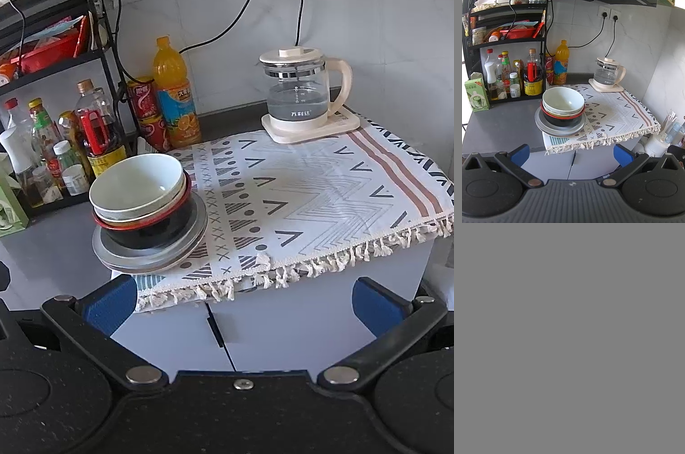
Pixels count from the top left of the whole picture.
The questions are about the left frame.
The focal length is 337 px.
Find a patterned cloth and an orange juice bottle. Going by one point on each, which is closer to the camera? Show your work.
Patterned cloth: at (324, 197), depth ≈ 61.1 cm
Orange juice bottle: at (176, 93), depth ≈ 76.4 cm
Comparison: 61.1 < 76.4
Answer: patterned cloth
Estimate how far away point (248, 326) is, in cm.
63.3
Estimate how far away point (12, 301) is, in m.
0.504
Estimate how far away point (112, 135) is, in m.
0.684
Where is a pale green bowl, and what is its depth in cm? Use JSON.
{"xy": [137, 185], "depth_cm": 56.0}
